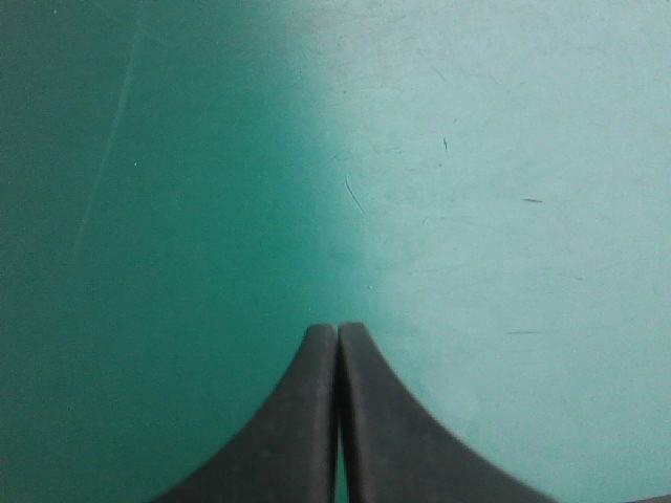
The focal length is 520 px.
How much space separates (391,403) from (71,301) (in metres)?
0.202

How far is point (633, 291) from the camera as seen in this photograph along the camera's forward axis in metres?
0.208

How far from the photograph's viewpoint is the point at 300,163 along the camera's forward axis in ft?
0.809

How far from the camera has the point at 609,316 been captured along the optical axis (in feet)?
0.674

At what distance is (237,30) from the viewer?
0.278m

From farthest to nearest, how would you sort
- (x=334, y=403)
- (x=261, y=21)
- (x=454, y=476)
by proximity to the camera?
(x=261, y=21) > (x=334, y=403) > (x=454, y=476)

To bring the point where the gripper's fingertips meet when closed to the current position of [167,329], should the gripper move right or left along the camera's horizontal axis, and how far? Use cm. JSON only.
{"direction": "left", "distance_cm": 7.4}

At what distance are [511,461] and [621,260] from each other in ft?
0.300

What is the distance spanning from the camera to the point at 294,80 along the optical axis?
26.3 centimetres

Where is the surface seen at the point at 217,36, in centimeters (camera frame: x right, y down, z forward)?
(-6.1, -10.2, 27.9)

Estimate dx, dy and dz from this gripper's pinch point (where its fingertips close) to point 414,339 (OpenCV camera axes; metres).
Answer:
(0.032, 0.015, 0.092)

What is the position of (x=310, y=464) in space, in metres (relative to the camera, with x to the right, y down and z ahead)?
(-0.003, 0.030, 0.066)

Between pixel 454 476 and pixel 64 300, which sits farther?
pixel 64 300

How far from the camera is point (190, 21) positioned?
0.285m

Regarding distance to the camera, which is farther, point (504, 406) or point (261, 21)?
point (261, 21)

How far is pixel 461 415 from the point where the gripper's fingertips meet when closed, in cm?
10.3

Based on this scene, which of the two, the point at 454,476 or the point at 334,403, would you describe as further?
the point at 334,403

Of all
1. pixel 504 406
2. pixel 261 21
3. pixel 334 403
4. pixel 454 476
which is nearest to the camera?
pixel 454 476

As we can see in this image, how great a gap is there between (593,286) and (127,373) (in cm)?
19.7

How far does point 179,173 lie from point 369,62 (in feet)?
0.359

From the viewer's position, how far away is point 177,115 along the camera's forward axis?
10.45 inches

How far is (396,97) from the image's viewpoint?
0.828 ft

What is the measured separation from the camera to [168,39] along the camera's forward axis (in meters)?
0.283

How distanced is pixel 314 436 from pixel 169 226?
0.189m

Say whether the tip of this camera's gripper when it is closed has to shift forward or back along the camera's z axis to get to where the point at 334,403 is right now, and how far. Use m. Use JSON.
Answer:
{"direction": "back", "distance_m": 0.025}

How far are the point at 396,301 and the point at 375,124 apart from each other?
0.086 metres

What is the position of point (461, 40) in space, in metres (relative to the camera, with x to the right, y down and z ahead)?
(0.064, -0.092, 0.259)
